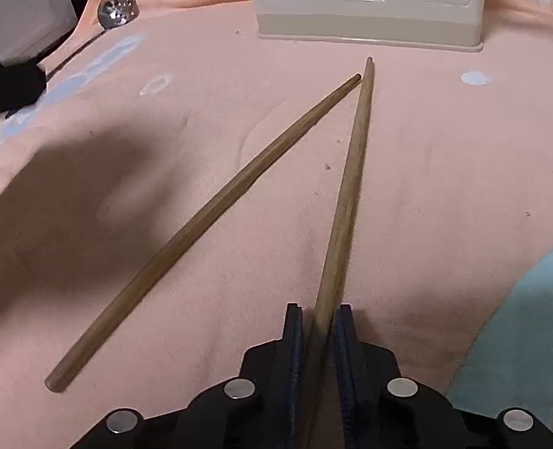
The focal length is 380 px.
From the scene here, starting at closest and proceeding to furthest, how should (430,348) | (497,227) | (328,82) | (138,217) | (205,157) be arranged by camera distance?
(430,348)
(497,227)
(138,217)
(205,157)
(328,82)

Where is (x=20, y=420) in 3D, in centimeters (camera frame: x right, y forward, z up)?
(-11.0, 11.7, -8.2)

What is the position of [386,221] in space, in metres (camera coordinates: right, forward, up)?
(0.045, 0.152, 0.001)

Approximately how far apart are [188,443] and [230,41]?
0.32m

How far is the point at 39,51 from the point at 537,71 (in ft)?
1.99

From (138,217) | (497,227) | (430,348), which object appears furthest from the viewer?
(138,217)

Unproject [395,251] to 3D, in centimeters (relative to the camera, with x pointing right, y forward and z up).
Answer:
(4.6, 14.2, -1.0)

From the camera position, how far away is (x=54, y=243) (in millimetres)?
180

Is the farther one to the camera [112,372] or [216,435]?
[112,372]

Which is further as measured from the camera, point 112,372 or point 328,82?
point 328,82

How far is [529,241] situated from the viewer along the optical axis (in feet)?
0.43

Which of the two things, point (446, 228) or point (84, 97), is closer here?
point (446, 228)

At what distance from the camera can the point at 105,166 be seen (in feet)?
0.71

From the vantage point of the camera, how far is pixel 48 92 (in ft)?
1.12

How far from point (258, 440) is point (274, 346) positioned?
0.03 m

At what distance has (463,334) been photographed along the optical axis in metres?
0.12

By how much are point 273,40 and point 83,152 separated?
0.584 ft

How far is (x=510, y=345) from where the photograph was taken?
0.11 m

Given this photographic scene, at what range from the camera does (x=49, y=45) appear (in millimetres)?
452

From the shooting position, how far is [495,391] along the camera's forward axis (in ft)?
0.33

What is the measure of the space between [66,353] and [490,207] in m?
0.19

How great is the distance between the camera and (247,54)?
283 mm

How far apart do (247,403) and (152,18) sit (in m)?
0.50
